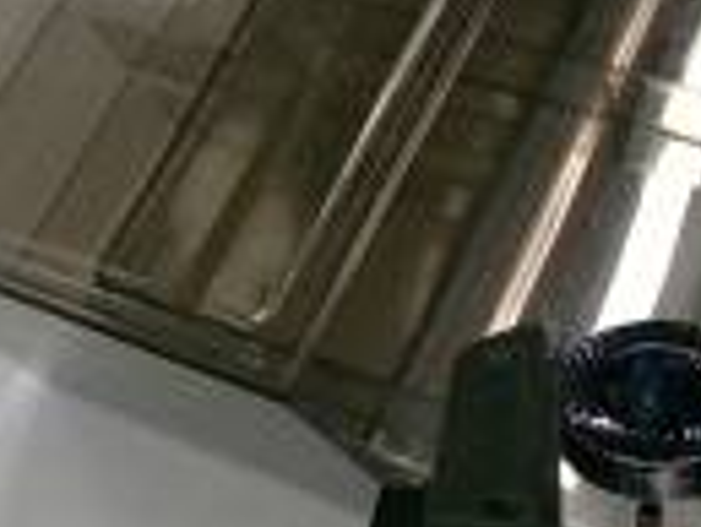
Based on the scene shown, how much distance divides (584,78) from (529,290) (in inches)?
1.86

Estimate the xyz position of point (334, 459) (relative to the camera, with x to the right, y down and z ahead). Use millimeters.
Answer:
(-3, 43, 257)

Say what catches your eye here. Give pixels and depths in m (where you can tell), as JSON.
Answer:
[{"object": "box", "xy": [421, 35]}, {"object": "cufflink", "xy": [665, 404], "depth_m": 0.105}]

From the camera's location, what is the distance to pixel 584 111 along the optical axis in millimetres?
257

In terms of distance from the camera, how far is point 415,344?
22.0 cm

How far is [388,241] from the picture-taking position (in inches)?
8.16

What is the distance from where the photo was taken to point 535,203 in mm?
246

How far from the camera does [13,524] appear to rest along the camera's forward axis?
12.55 inches

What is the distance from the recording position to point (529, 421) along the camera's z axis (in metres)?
0.088

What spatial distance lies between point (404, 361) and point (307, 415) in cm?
2.9

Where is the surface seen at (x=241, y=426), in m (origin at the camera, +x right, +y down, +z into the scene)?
(-0.023, 0.036, 0.266)

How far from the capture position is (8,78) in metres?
0.288

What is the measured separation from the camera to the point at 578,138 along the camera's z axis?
0.258m
